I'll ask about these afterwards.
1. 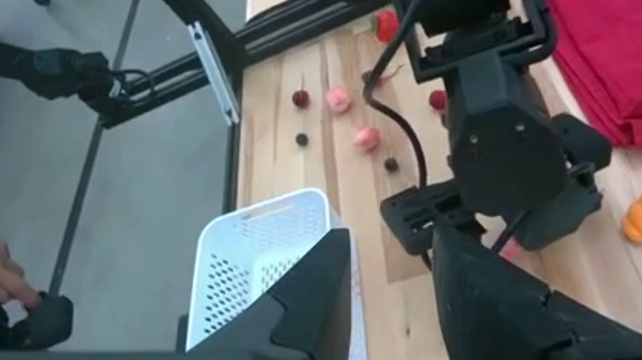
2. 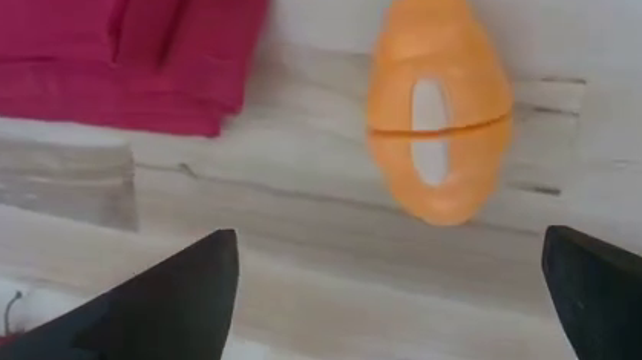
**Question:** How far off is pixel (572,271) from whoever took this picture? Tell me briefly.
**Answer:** I'd say 9.3 centimeters.

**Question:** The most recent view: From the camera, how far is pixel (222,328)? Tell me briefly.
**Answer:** Its depth is about 9.9 centimeters.

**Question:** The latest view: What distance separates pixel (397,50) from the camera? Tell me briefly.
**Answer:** It's about 13.8 centimeters away.

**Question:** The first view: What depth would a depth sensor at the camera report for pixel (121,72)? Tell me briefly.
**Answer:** Close to 84.4 centimeters.

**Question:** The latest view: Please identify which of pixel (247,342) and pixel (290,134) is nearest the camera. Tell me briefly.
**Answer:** Pixel (290,134) is closer.

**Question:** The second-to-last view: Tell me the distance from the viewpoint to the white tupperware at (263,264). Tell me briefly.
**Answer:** I'd estimate 57.0 centimeters.

